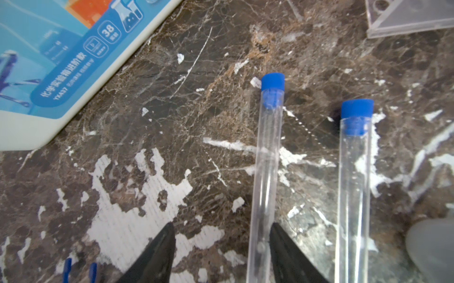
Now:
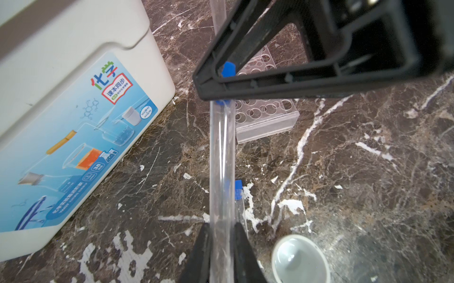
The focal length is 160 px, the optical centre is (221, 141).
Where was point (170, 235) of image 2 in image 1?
[221, 168]
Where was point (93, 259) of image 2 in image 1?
[109, 176]
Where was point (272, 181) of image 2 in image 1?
[428, 117]
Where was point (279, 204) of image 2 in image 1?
[433, 161]
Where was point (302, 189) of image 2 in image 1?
out of view
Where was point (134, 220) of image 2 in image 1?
[166, 136]
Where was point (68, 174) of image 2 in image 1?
[52, 19]
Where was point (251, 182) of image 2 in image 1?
[381, 113]
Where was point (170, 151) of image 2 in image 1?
[230, 37]
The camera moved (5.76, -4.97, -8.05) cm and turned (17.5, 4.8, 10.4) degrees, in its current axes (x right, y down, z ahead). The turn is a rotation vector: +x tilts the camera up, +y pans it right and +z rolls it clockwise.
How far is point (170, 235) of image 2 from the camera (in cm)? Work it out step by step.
Match in image 1: (221, 168)
Lens distortion: small, but non-square pixels can throw off triangulation
Estimated depth: about 18.9 cm
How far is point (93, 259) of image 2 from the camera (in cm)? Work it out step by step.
Match in image 1: (109, 176)
Lens distortion: small, but non-square pixels can throw off triangulation
Estimated depth: about 19.1 cm
